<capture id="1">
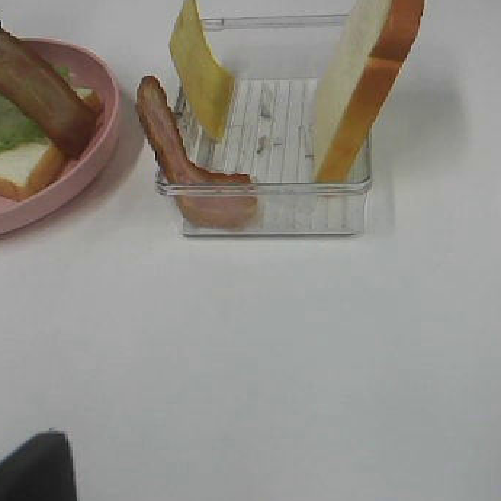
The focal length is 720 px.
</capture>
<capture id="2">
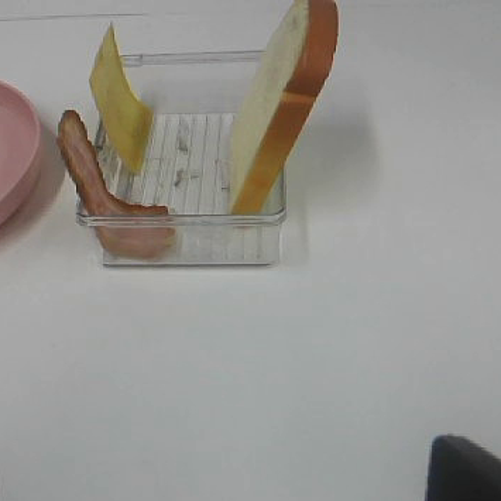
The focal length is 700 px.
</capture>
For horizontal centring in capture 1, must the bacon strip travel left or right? right
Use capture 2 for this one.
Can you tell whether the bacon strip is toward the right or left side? left
